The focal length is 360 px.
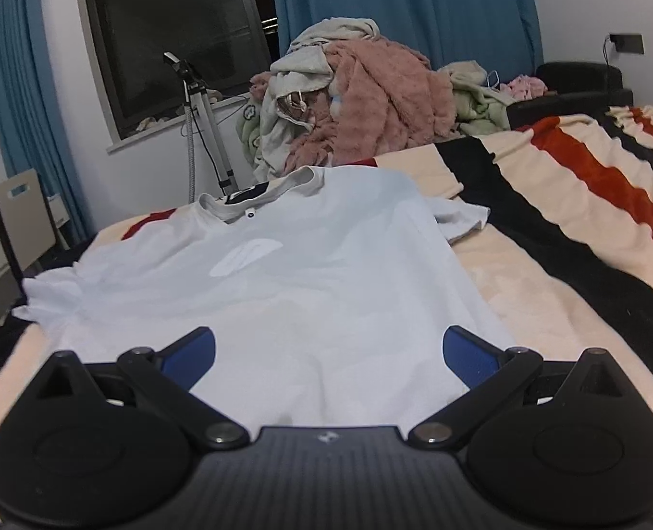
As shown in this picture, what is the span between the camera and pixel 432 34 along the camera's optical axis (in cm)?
144.3

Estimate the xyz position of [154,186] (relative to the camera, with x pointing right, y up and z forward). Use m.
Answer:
(-0.930, 0.413, 1.735)

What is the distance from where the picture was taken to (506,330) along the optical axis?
0.262 meters

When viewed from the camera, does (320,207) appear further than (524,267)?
Yes

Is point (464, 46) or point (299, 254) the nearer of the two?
point (299, 254)

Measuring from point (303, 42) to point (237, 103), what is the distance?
492 millimetres

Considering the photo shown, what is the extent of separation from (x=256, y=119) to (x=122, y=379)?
1.481m

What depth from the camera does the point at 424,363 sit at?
244 millimetres

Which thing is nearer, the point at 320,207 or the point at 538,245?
the point at 538,245

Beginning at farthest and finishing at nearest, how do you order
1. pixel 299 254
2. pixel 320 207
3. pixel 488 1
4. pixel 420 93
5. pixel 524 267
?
pixel 488 1
pixel 420 93
pixel 320 207
pixel 299 254
pixel 524 267

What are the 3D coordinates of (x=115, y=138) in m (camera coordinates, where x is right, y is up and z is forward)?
(-1.160, 0.677, 1.615)

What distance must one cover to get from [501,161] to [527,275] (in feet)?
1.025

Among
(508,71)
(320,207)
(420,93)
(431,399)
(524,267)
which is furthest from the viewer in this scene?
(508,71)

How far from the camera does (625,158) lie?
1.484ft

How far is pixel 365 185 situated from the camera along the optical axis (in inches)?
21.17

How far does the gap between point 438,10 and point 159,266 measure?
1.760 m

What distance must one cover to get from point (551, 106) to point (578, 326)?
3.666 feet

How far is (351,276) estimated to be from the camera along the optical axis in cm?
35.7

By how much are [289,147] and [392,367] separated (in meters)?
1.148

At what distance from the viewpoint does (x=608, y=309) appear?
0.232m

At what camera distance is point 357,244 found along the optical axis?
1.313 ft

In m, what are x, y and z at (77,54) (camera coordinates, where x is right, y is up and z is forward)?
(-1.387, 1.133, 1.345)

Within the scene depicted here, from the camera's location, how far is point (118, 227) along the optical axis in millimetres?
681
